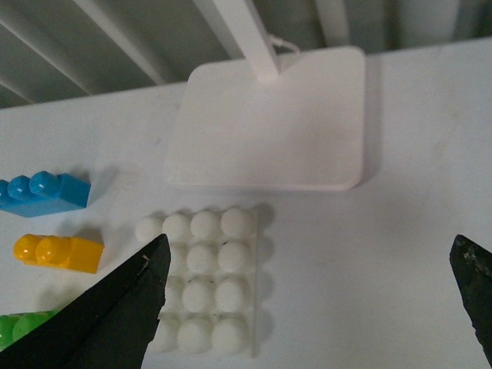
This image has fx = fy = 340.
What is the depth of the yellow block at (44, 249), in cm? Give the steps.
Physical size ≈ 8.9 cm
Endpoints: (14, 246), (100, 257)
Apparent size = √((100 - 14)² + (257 - 246)²) = 87 px
Depth = focal length · physical size / apparent size = 340 · 8.9 / 87 = 34.8 cm
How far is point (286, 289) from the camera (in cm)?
29.9
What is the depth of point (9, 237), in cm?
43.4
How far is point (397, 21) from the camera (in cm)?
40.1
